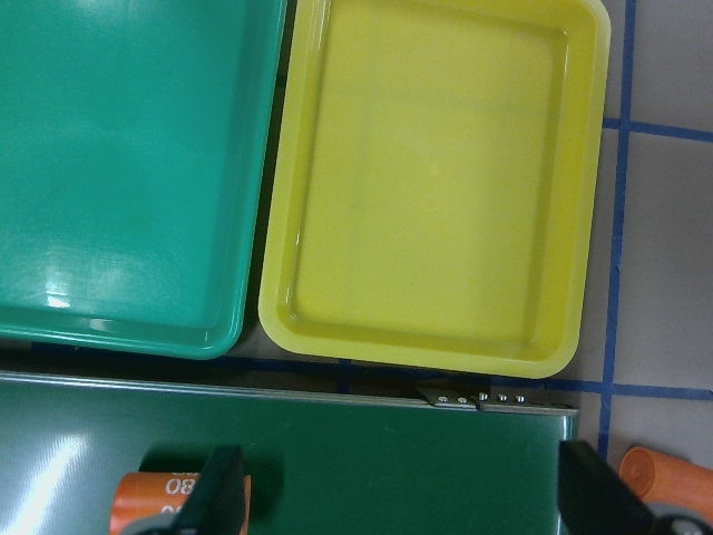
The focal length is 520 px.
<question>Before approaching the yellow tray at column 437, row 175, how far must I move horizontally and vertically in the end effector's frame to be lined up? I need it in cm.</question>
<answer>5.5 centimetres right, 10.5 centimetres up.</answer>
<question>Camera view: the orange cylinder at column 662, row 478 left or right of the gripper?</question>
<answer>Right.</answer>
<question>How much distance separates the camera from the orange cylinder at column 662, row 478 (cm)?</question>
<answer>42.7 centimetres.</answer>
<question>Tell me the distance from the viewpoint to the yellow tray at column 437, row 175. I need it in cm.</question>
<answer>44.6 centimetres.</answer>
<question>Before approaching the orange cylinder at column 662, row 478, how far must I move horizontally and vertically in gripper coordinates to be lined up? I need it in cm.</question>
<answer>23.9 centimetres right, 14.6 centimetres down.</answer>
